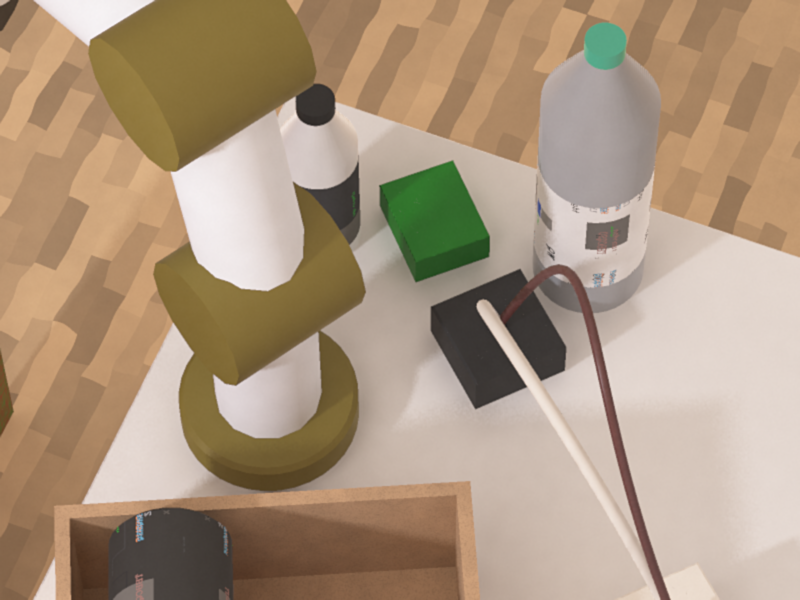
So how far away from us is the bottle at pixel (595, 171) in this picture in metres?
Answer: 2.54 m
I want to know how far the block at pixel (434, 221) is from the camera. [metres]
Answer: 2.72 m
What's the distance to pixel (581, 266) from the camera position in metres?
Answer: 2.65 m
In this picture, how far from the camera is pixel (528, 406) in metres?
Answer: 2.67 m
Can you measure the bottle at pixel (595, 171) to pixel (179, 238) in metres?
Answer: 1.22 m
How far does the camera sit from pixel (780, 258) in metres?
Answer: 2.74 m
